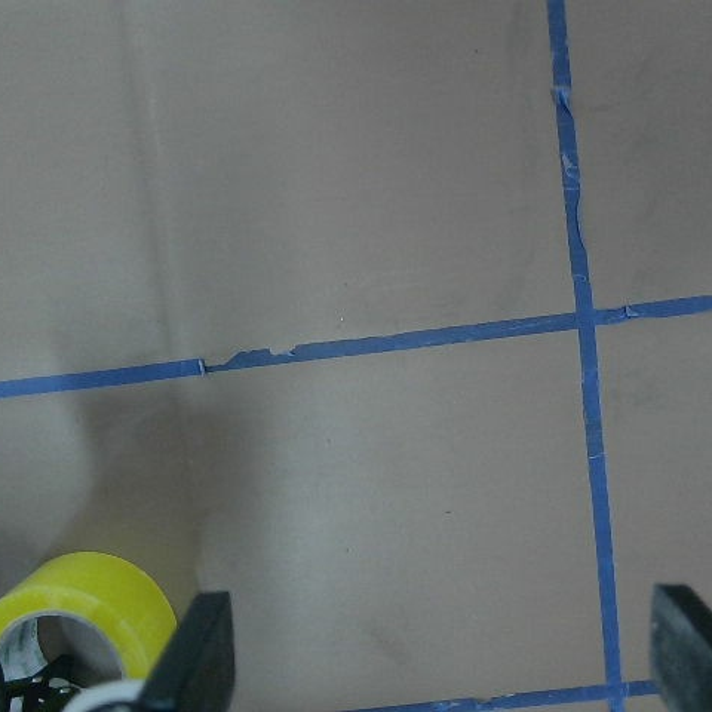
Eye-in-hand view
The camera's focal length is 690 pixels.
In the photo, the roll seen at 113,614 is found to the left of the gripper.
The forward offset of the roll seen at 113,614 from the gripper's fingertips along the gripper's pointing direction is 8.6 in.
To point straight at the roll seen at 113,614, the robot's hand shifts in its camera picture down.
